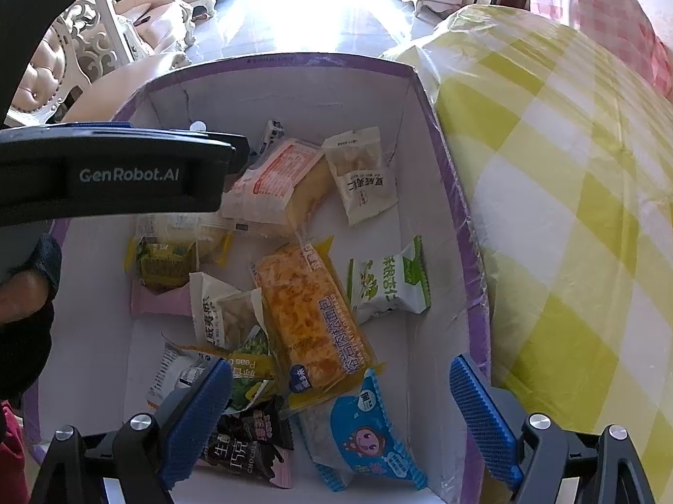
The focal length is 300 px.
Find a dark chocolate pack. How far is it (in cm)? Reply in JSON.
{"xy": [243, 444], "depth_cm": 17.3}
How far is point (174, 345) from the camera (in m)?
0.21
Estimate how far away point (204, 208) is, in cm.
8.2
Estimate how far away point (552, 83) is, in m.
0.20
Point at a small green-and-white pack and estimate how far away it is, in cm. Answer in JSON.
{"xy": [388, 277], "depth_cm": 21.7}
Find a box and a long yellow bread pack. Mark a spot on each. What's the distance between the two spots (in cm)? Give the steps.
Box: at (440, 159), depth: about 17.0 cm
Long yellow bread pack: at (312, 321), depth: about 20.1 cm
Difference in the image plane: about 13.0 cm
Depth difference = 20.1 - 17.0 = 3.1 cm
Total distance = sqrt(difference in the image plane^2 + depth difference^2) = sqrt(13.0^2 + 3.1^2) = 13.4 cm
